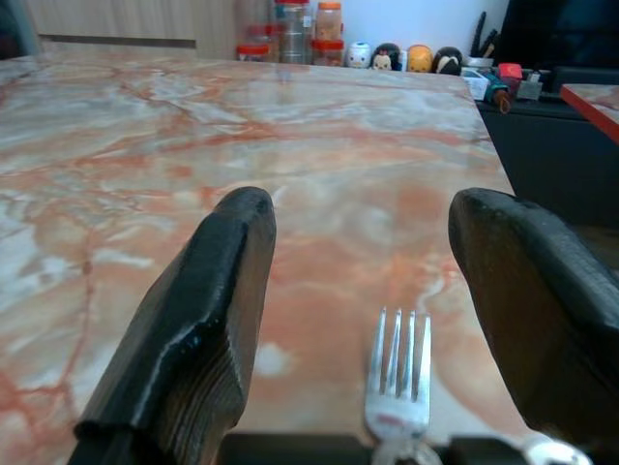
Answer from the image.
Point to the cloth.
The camera can't see the cloth from here.
Measure the point at [275, 426] to the point at [170, 131], straight line. (in centimetres) A rough figure will do.
The actual distance between the point at [275, 426] and the point at [170, 131] is close to 34 centimetres.
Guess how far the shiny metal fork is from the lens. (in centimetres) A rough figure will do.
The distance between the lens and the shiny metal fork is 15 centimetres.
